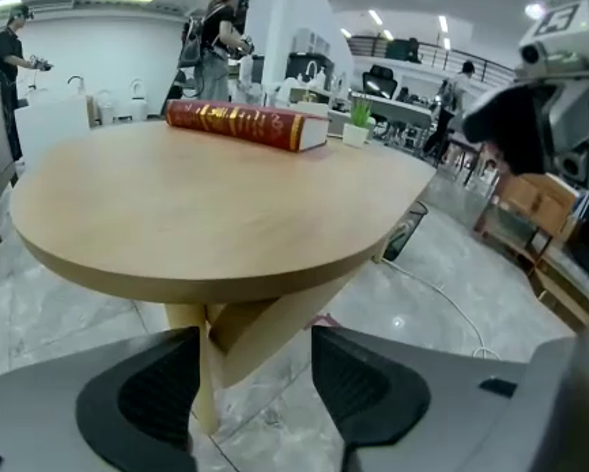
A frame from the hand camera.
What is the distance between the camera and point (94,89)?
97.4 inches
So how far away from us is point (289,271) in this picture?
3.1 inches
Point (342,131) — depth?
22.7 inches
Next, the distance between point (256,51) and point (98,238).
151.8 inches
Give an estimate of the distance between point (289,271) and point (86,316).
25.9 inches
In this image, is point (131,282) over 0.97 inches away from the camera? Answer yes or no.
Yes
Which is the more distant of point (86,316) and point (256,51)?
Point (256,51)
